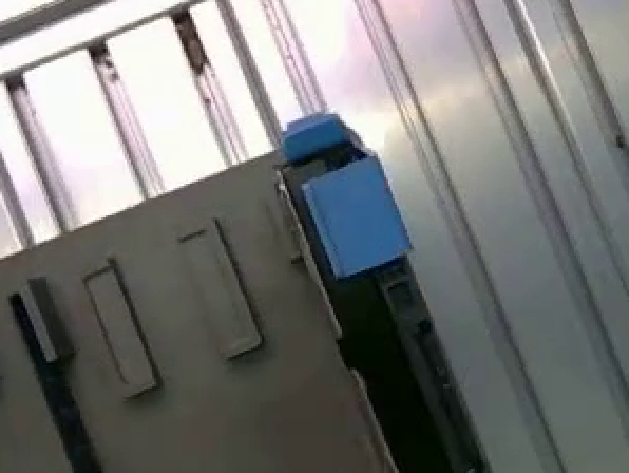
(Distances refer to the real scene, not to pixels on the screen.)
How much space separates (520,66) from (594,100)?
0.038 metres

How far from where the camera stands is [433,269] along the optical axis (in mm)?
370

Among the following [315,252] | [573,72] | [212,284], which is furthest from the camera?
[573,72]

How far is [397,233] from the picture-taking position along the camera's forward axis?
0.693 ft

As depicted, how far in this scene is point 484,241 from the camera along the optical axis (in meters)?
0.372

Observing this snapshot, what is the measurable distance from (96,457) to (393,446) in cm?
18.9

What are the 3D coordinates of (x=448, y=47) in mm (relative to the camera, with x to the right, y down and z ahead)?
(60, -84, 376)

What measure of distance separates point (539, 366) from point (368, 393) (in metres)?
0.179

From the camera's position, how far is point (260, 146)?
37.2cm

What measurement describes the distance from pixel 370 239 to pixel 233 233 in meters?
0.158

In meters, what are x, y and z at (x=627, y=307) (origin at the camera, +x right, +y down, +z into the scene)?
(0.139, 0.031, 0.371)

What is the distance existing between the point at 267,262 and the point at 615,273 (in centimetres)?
15.5

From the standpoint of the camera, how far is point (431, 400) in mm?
213

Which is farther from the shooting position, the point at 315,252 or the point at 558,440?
the point at 558,440

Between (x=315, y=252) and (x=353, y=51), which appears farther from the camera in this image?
(x=353, y=51)

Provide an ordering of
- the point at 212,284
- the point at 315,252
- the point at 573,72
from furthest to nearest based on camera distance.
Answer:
the point at 573,72, the point at 212,284, the point at 315,252

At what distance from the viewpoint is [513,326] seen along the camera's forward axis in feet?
1.213

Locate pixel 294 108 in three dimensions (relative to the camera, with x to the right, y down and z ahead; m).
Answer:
(-0.009, -0.057, 0.373)

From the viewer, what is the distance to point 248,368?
359 millimetres

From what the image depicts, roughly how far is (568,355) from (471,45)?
0.474ft

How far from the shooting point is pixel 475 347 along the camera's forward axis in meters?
0.369

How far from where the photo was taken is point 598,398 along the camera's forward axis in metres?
0.369
